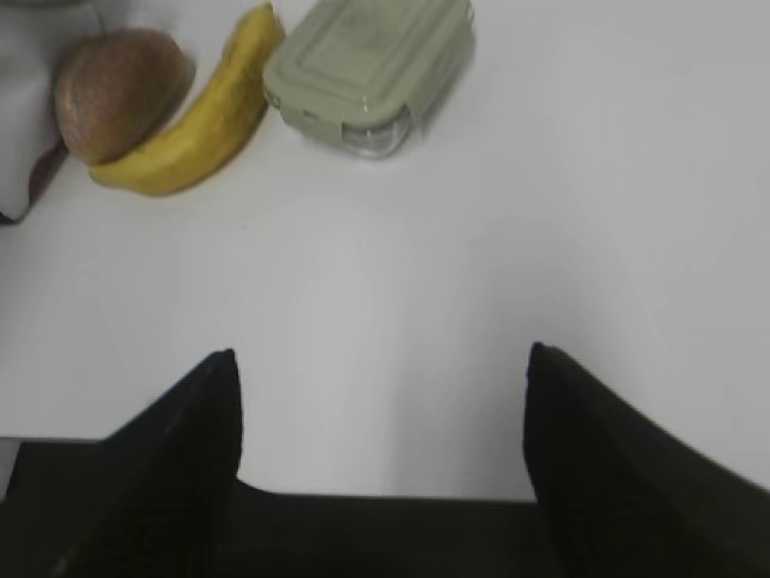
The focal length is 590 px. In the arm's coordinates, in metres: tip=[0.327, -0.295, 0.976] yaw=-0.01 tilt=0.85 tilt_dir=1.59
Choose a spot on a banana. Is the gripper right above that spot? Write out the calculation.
Banana: pixel (220, 121)
Spot straight below the gripper: (386, 476)
Gap right in the picture ≈ -0.108 m
Gap up in the picture ≈ 0.226 m
Picture right, in the arm's axes = (cos(yaw), sin(yaw)) = (cos(-0.01), sin(-0.01)) = (1.000, -0.010)
Picture up, in the arm's axes = (-sin(yaw), cos(yaw)) = (0.010, 1.000)
Move = gap right * picture right + gap up * picture up = -0.108 * (1.000, -0.010) + 0.226 * (0.010, 1.000) = (-0.106, 0.227) m
Target = tip + move = (0.327, -0.295) + (-0.106, 0.227) = (0.221, -0.068) m
Distance to move = sqrt((-0.106)^2 + 0.227^2) = 0.251 m
Lined up (within 0.02 m)? 0.251 >= 0.02, so no
